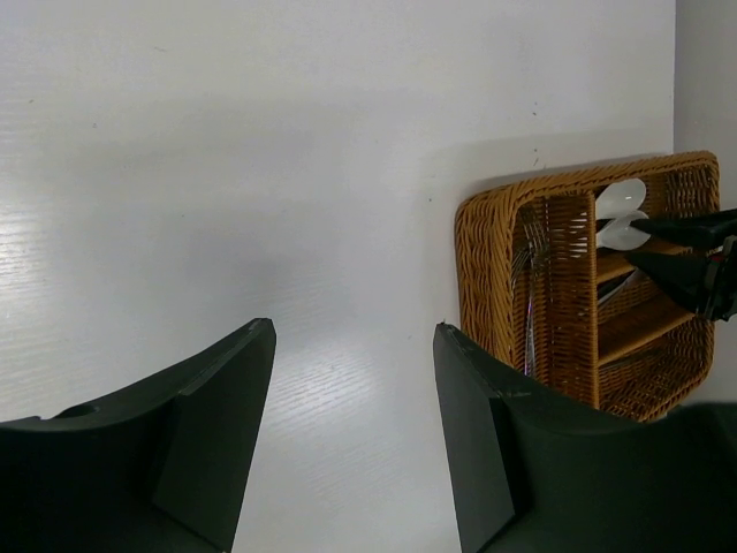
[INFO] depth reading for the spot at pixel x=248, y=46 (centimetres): 27.8
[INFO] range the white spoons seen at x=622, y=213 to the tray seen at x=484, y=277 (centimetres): 23.7
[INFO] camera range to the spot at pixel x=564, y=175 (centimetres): 36.6
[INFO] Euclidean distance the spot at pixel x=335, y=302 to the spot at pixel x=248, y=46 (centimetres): 17.7
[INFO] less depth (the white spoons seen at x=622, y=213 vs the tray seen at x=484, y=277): tray
